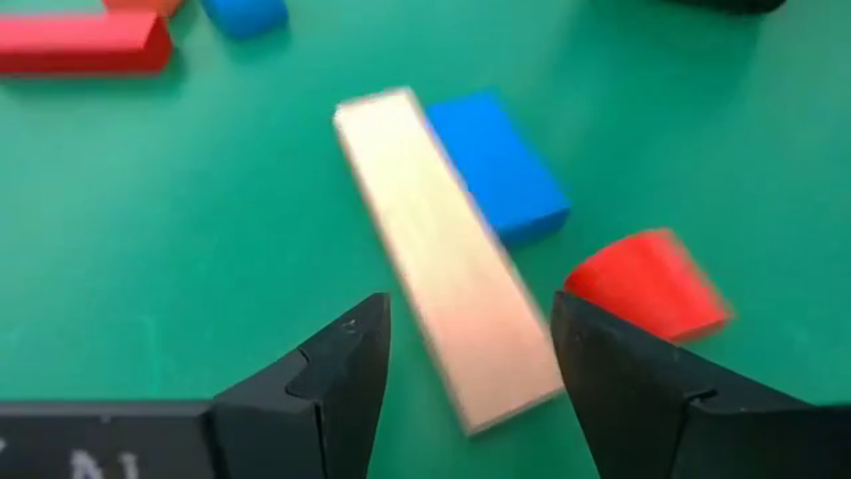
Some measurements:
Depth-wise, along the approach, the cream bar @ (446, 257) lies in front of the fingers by 2.0 cm.
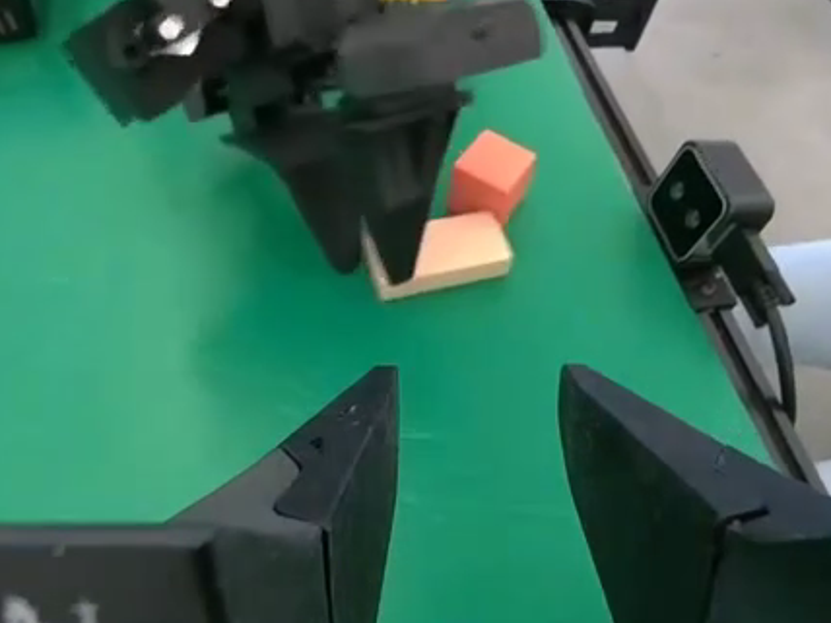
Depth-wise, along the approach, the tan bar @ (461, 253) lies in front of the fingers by 17.0 cm.
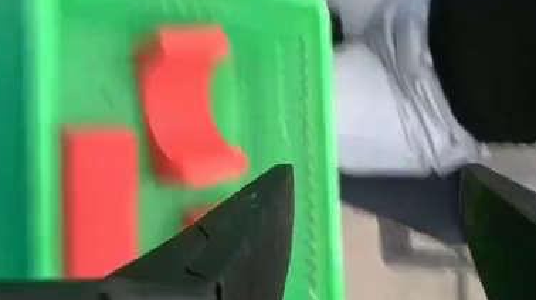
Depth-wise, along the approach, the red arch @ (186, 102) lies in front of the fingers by 7.6 cm.
